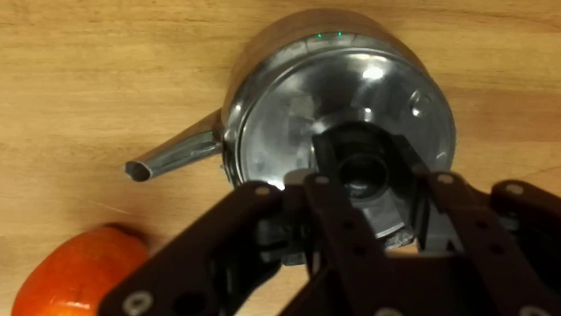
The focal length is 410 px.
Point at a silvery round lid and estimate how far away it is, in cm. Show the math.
Pixel: (350, 83)
Edge pixels: (242, 125), (446, 102)
Apparent size = sqrt((446 - 242)^2 + (125 - 102)^2) = 205 px
Real size ≈ 8.6 cm
Depth = focal length * real size / apparent size = 410 * 8.6 / 205 = 17.2 cm
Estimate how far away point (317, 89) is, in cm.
16.1
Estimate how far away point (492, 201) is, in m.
0.123
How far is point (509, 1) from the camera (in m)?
0.240
